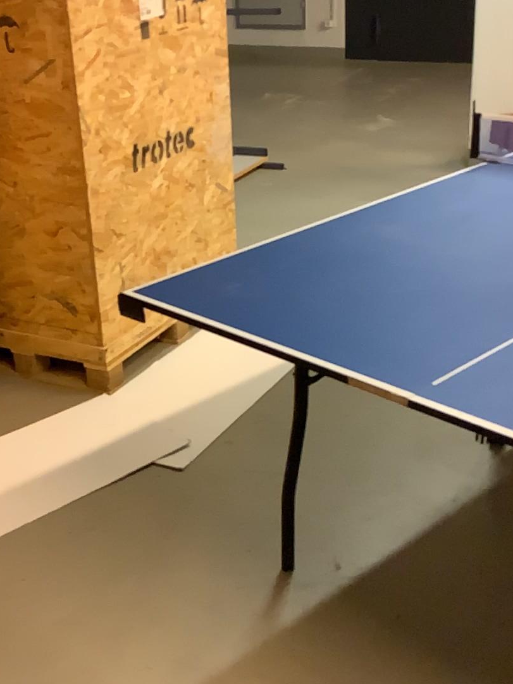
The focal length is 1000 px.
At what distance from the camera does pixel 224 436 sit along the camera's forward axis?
305cm

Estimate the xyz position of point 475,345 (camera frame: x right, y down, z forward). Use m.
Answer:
(0.38, 0.01, 1.76)

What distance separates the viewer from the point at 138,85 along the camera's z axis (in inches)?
127

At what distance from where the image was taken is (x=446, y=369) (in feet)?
5.52

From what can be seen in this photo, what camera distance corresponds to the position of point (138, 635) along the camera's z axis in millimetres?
2232

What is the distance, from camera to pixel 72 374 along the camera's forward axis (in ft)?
11.4

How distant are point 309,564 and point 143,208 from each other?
1.47 meters

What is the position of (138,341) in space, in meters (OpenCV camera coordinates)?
(-0.41, 0.00, 3.50)

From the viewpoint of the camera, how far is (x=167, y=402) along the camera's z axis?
127 inches

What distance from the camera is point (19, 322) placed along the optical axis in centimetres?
339

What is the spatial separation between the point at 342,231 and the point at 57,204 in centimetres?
115

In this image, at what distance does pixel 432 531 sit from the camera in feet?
8.39

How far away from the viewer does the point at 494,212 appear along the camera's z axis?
2477mm

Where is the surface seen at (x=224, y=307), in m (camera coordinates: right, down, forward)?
(-0.07, -0.07, 2.01)
